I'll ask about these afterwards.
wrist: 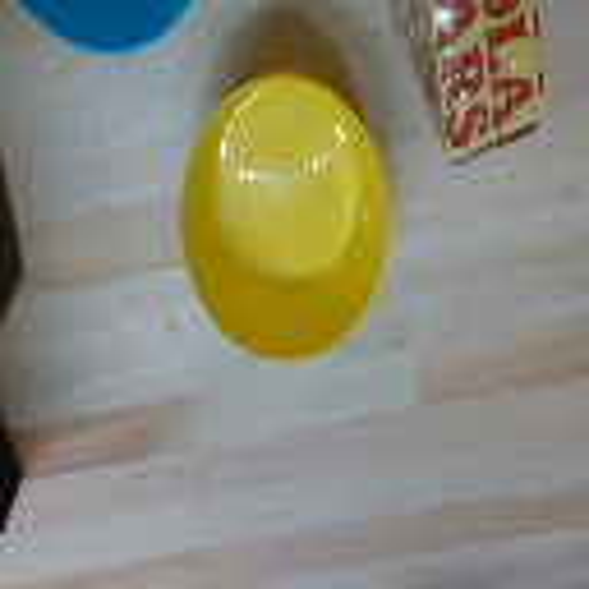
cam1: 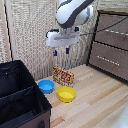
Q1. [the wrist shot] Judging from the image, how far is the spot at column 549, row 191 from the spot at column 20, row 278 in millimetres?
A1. 311

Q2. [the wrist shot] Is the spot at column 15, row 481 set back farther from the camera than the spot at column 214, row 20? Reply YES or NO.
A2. YES

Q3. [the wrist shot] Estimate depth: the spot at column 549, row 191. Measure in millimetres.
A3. 329

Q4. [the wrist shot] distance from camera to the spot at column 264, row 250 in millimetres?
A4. 332

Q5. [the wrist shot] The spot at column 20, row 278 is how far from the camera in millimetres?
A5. 340

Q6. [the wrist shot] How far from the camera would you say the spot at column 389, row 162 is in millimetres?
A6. 322

